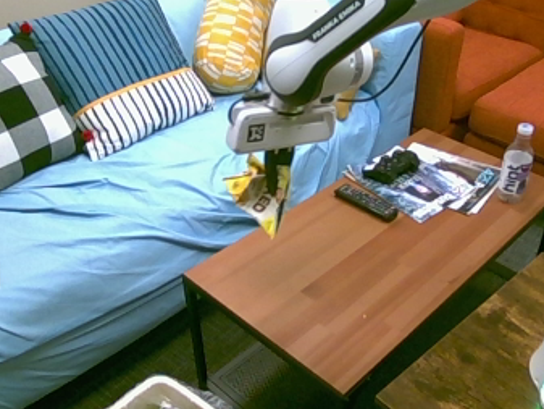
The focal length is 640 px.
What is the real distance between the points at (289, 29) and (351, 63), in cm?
11.5
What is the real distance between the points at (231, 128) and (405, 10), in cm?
36.9
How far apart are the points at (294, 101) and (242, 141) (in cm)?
16.8
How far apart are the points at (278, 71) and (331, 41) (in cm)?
9.2
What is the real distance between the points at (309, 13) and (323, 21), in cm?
13.3
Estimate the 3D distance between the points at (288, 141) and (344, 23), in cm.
30.9
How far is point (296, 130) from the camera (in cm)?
108.9
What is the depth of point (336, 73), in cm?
90.9
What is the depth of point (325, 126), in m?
1.123
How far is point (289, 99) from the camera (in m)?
0.899
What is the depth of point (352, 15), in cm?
81.1
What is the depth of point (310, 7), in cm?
95.7
